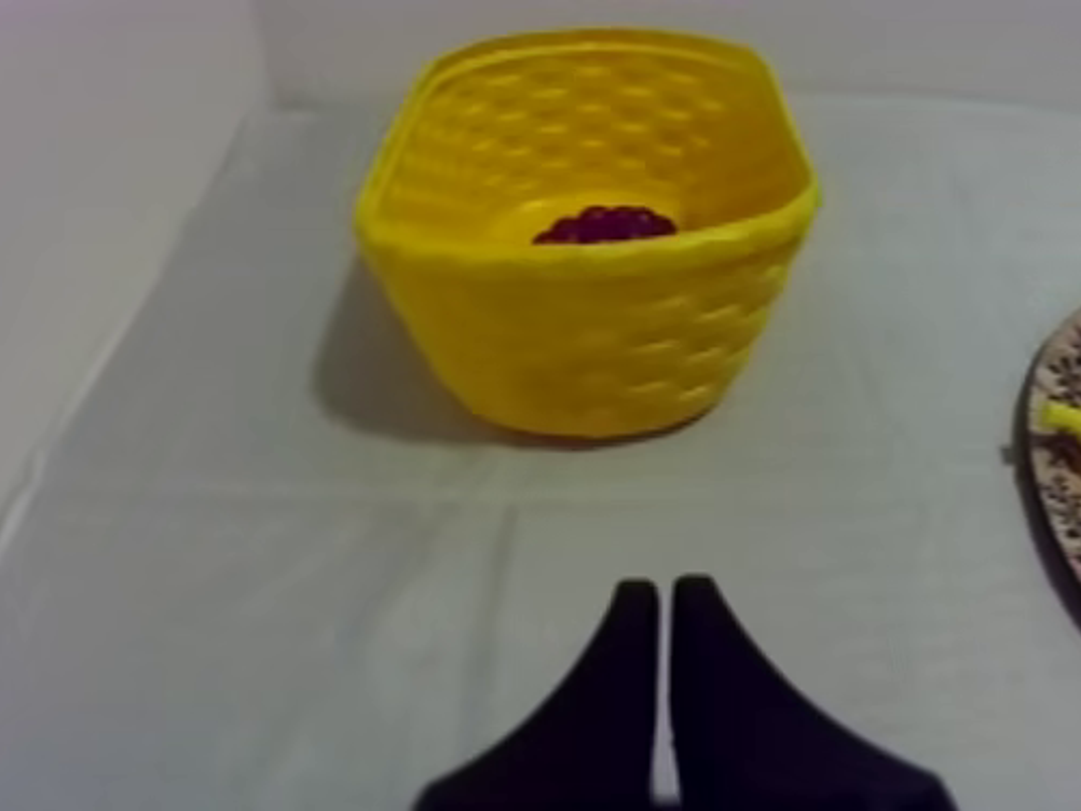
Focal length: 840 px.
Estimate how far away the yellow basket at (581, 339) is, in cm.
32.9
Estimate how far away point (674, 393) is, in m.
0.363
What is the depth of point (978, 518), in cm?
34.9
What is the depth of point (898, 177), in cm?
54.6
